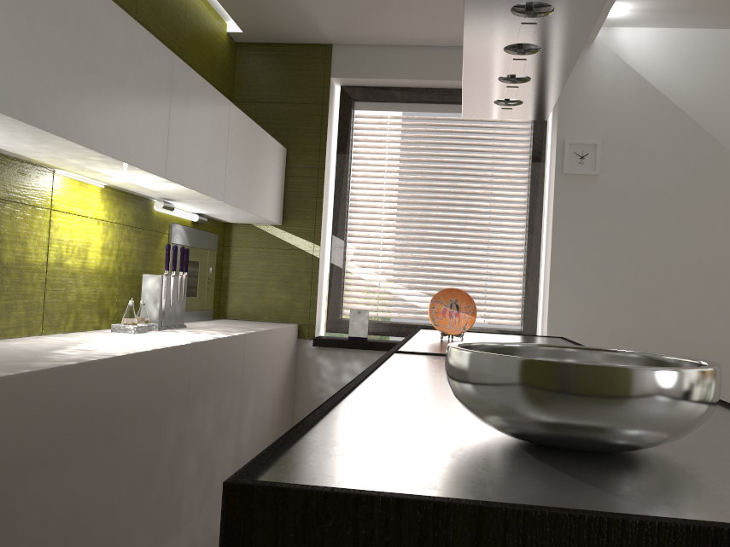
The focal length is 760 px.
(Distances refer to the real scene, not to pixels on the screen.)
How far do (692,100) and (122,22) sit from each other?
116 inches

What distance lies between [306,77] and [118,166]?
2.12 m

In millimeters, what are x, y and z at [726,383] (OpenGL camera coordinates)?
(1835, -560, -3845)

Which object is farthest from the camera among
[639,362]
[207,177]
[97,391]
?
[207,177]

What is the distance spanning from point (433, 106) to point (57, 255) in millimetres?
2479

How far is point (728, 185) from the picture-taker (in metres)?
3.87

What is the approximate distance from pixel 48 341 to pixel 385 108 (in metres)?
2.64

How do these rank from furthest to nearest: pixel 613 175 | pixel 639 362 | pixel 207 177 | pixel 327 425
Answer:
pixel 613 175 → pixel 207 177 → pixel 639 362 → pixel 327 425

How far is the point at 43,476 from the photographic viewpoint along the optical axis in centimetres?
166

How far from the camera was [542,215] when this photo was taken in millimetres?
4247

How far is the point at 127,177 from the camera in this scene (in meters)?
2.59

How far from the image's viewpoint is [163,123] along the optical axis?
2.52 m

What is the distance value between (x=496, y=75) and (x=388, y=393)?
144 cm

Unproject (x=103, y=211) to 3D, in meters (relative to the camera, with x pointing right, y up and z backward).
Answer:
(-0.98, 0.23, -2.85)

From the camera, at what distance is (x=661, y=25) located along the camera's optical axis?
390 cm

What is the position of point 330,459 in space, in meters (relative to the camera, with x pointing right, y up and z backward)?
(-0.03, -0.18, -0.73)

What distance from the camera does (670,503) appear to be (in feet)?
2.10

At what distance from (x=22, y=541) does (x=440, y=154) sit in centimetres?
325

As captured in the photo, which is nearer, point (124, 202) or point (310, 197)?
point (124, 202)

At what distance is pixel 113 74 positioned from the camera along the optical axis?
2.15 m

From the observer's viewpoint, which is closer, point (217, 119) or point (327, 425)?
point (327, 425)

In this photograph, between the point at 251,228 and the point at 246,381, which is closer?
the point at 246,381

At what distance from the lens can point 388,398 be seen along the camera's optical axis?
1.17 metres
